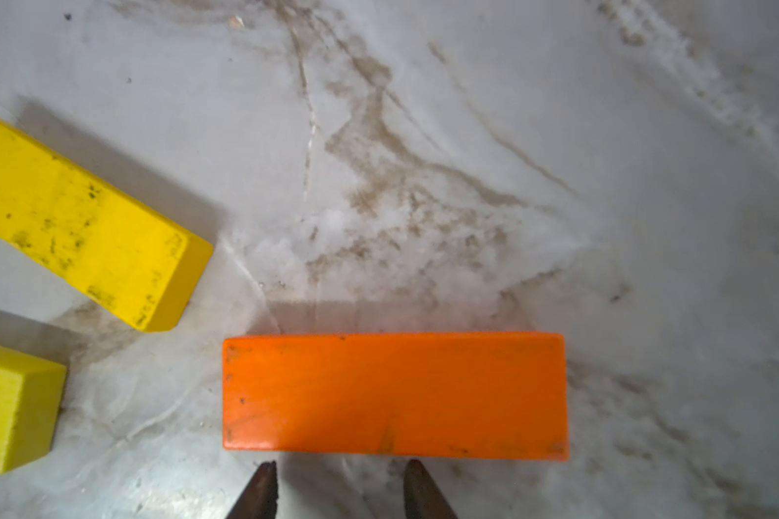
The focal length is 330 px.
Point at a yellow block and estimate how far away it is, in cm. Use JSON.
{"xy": [107, 244], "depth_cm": 9.9}
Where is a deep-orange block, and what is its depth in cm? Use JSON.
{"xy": [464, 396], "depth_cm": 8.3}
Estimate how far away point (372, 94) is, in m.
0.104
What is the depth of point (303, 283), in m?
0.104
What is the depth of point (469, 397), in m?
0.083
